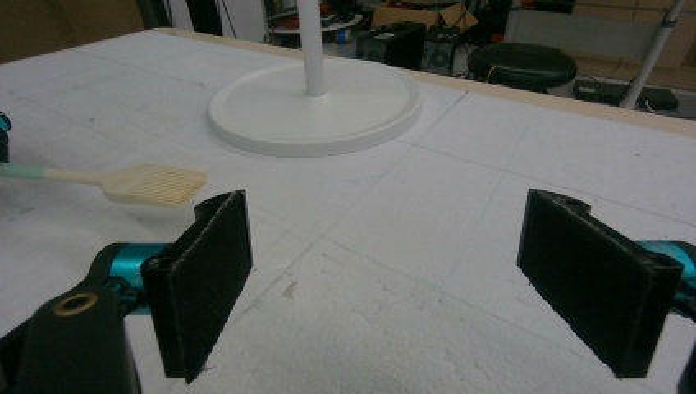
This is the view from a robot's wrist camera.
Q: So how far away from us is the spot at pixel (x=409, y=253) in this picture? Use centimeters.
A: Around 19.6 cm
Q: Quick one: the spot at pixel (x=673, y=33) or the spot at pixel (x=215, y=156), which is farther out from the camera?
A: The spot at pixel (x=673, y=33)
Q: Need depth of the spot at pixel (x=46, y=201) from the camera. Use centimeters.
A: Around 24.6 cm
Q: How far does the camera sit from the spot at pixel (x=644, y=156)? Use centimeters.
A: Around 26.6 cm
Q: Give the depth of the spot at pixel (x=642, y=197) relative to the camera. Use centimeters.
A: Around 22.7 cm
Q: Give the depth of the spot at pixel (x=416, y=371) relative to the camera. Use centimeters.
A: Around 14.5 cm
